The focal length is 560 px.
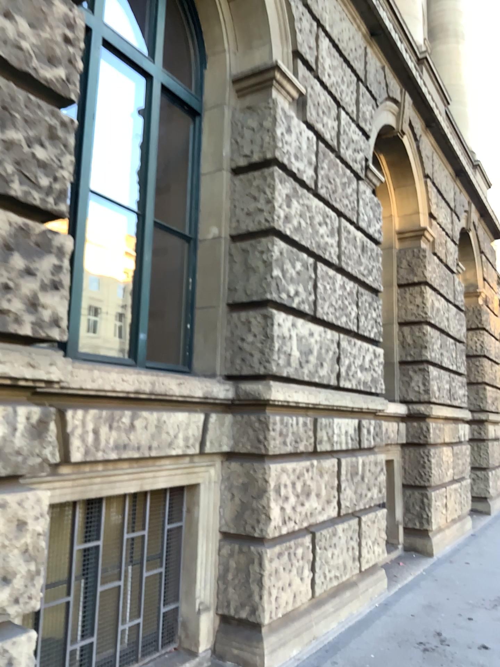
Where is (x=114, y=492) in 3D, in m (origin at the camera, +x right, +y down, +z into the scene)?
(-0.69, 0.85, 2.87)

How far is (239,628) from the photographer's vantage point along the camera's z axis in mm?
3541

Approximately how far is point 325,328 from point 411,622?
7.68ft

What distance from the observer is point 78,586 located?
2945 mm

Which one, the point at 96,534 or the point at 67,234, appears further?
the point at 96,534

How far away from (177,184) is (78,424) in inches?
96.9

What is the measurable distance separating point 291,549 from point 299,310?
1650 millimetres

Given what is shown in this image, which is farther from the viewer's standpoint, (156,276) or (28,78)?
(156,276)

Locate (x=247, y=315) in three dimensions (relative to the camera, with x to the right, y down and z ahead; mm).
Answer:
(-10, -74, 3738)

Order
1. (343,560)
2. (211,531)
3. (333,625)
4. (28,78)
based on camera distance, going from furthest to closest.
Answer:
(343,560) → (333,625) → (211,531) → (28,78)

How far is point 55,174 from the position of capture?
7.45 feet

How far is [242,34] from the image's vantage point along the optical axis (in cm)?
419

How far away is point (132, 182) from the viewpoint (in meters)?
3.67

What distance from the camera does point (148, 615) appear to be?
3352 mm

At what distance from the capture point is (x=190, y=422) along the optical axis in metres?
3.37

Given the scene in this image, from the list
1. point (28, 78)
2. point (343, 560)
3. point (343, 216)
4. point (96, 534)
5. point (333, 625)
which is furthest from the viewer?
point (343, 216)

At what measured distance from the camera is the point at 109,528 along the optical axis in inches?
123

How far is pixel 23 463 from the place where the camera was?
2105 millimetres

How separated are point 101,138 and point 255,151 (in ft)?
3.72

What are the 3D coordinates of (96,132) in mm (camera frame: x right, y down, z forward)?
(-903, -1144, 3307)

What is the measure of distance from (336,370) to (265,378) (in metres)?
0.94

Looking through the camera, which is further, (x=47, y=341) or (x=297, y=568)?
(x=297, y=568)

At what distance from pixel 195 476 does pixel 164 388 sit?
2.16 ft
